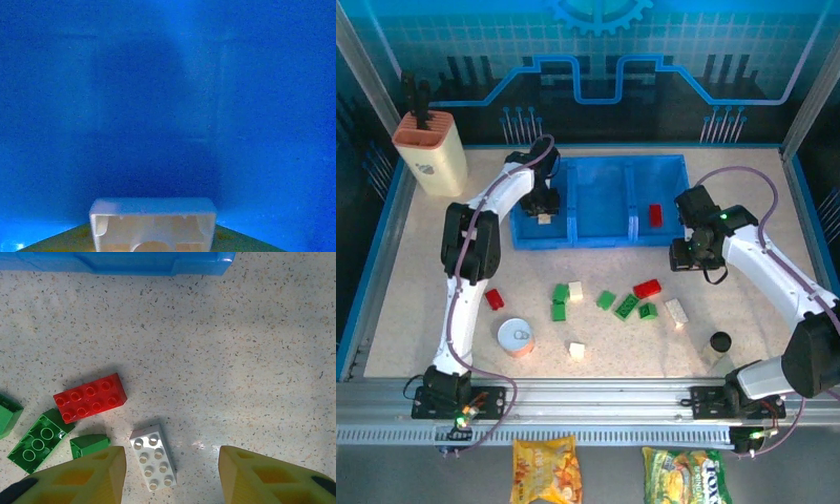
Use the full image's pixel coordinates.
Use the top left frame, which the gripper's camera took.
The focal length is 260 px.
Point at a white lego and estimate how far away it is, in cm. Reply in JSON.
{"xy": [153, 249], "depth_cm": 6.9}
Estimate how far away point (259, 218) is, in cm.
10.2
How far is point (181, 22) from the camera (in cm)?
8.2
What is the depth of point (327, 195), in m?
0.095
